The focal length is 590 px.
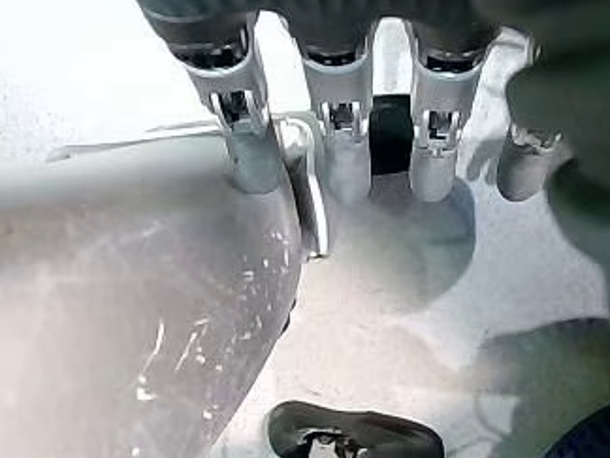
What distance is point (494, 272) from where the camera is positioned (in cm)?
60.5

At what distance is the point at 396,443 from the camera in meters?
0.576

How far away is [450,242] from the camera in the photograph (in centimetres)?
60.7

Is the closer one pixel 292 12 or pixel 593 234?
pixel 593 234

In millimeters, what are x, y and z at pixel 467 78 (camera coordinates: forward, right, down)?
(137, 37, -34)

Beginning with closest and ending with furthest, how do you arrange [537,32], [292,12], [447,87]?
[537,32] → [292,12] → [447,87]

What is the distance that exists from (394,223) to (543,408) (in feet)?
0.907

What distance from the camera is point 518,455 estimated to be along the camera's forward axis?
646 millimetres

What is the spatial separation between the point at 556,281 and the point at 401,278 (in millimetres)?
165

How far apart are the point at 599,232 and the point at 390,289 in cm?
57.5

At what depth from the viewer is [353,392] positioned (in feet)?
2.172

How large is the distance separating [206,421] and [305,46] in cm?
9.3

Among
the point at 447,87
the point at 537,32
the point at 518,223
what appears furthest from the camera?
the point at 518,223

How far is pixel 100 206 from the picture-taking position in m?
0.132

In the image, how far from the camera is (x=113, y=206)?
0.135 metres

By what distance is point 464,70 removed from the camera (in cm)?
13.3

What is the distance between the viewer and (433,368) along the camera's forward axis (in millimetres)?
639

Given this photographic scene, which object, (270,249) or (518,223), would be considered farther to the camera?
(518,223)

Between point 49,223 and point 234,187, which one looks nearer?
point 49,223

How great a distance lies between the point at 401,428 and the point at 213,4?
560 mm

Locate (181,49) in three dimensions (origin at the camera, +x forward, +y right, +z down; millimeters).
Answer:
(125, -23, -33)

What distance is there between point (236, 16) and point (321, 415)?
54.6cm

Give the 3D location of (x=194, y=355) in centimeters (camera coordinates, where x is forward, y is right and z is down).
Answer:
(14.7, -2.7, 3.1)
